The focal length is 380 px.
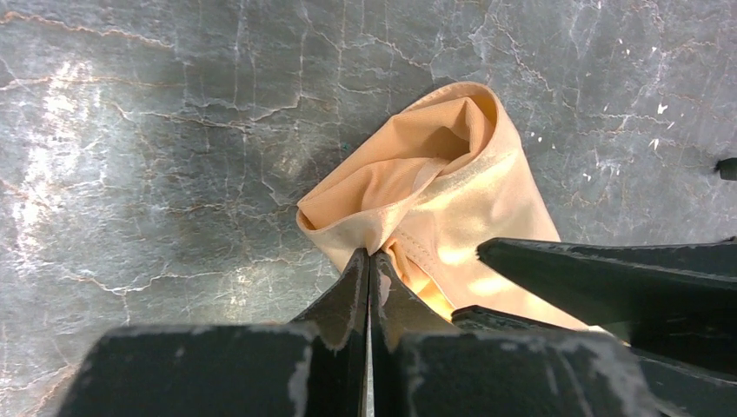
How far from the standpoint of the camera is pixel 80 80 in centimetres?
10.4

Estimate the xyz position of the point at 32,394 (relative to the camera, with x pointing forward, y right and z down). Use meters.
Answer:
(0.125, -0.115, 0.062)

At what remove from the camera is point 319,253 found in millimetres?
161

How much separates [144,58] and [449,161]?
4.40 inches

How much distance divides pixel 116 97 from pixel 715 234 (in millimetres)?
504

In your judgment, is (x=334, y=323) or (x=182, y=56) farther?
(x=182, y=56)

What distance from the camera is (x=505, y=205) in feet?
0.54

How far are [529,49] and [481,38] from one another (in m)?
0.03

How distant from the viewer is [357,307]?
0.09 meters

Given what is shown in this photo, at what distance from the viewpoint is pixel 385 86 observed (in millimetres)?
149

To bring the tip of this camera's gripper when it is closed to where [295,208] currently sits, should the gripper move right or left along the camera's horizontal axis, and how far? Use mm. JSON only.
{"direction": "left", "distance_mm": 29}

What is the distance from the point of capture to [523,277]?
13.7cm

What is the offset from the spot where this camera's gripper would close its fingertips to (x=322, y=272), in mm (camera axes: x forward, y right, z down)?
(15, -21, 9)

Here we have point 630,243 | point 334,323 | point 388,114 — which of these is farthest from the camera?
point 630,243

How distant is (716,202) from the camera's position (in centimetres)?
35.1

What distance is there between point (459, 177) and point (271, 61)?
3.16 inches

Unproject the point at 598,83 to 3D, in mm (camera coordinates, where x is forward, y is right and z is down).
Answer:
(211, 127, -71)

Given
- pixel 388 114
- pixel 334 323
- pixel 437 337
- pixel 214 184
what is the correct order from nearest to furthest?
pixel 437 337
pixel 334 323
pixel 214 184
pixel 388 114

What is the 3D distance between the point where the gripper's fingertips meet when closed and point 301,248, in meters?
0.03

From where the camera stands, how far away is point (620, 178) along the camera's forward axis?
25.5 centimetres

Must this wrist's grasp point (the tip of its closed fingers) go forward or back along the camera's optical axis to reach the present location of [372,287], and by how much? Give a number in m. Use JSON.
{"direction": "back", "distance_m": 0.047}

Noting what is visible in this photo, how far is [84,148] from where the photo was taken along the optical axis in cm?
11.0

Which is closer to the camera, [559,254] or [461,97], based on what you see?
[559,254]

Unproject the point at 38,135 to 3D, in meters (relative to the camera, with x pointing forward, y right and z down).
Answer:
(0.104, -0.094, -0.021)

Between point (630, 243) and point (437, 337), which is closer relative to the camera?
point (437, 337)
